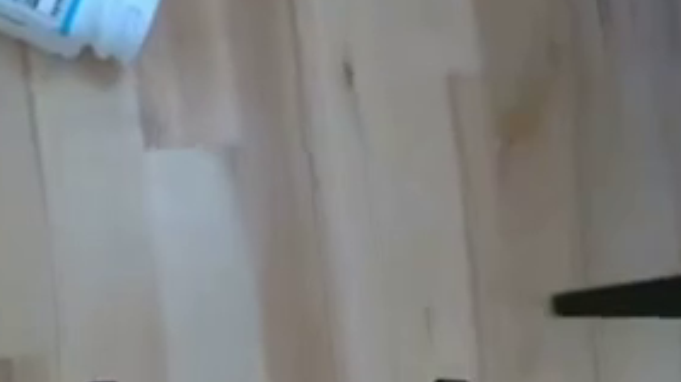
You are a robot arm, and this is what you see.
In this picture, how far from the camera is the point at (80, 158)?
Somewhere near 319 millimeters.
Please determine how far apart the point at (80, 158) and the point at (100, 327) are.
About 71 millimeters apart.
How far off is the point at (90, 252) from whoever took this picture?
Estimated at 316 millimeters.
